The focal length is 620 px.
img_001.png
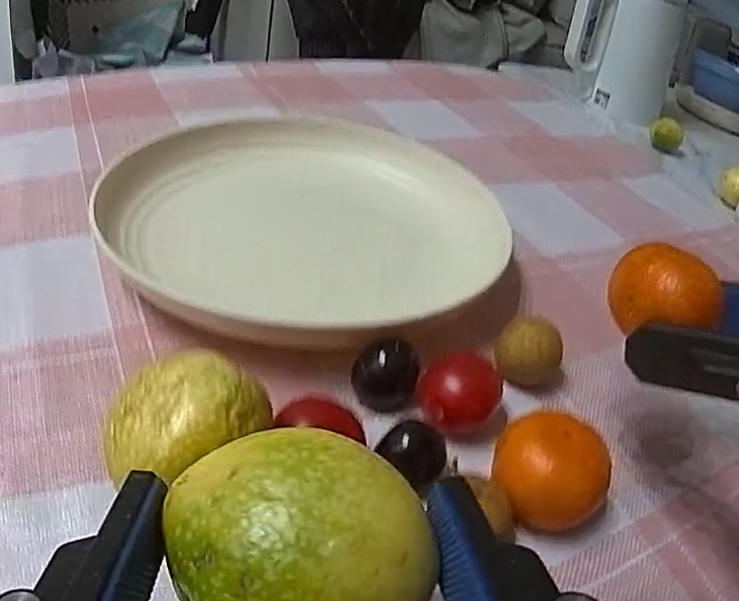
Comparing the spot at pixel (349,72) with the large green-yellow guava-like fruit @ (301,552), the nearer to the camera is the large green-yellow guava-like fruit @ (301,552).
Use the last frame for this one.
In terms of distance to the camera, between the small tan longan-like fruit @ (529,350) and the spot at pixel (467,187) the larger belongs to the spot at pixel (467,187).
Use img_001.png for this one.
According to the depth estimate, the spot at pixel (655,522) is 20.0 centimetres from the camera.
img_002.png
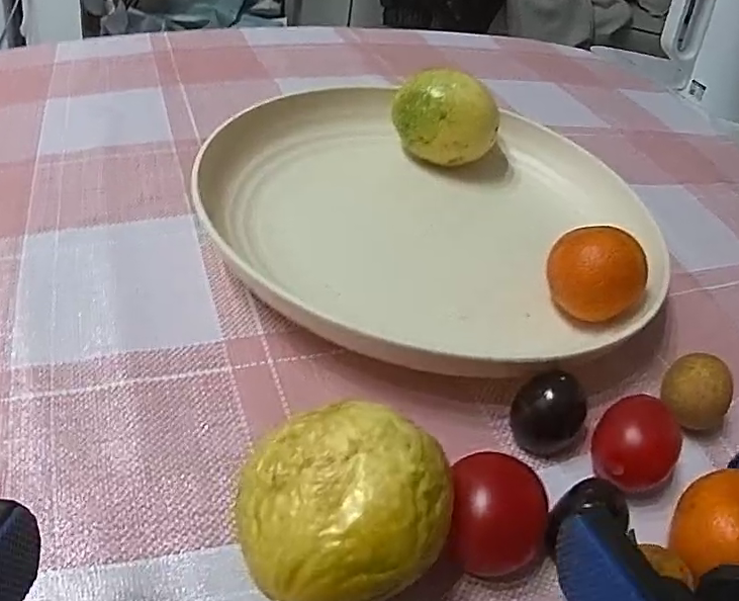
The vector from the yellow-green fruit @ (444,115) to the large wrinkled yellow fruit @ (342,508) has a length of 23.0 centimetres.
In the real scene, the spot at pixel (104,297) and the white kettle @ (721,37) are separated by 101.4 centimetres, point to point.
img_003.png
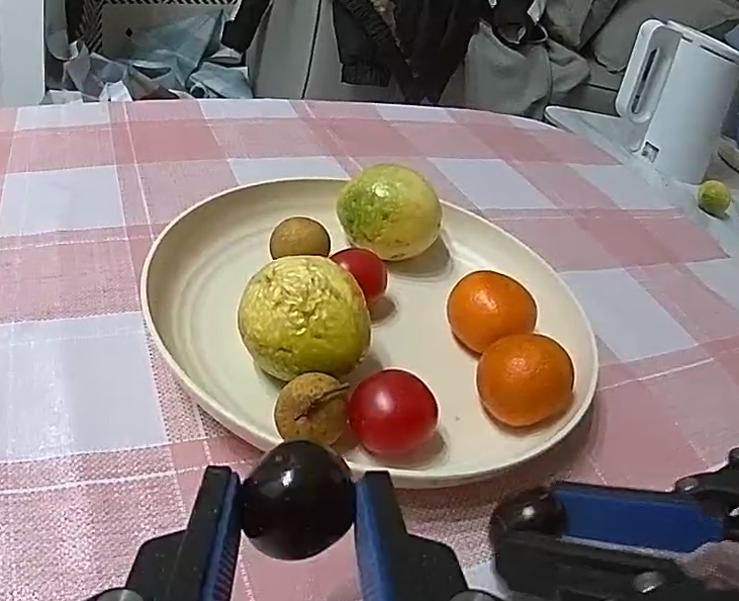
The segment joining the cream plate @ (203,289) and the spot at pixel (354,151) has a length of 21.6 centimetres.
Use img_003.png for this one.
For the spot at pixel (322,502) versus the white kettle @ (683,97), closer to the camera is the spot at pixel (322,502).
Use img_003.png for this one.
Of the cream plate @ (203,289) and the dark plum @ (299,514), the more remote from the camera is the cream plate.
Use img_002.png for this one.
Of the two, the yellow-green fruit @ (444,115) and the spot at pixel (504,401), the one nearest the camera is the spot at pixel (504,401).
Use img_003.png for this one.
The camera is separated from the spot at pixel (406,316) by 30.9 centimetres.
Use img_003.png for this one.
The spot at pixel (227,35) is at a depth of 163.1 centimetres.
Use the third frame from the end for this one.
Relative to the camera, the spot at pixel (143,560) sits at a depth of 9.2 centimetres.
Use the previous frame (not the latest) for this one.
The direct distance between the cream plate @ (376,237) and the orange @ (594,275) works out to 9.3 centimetres.
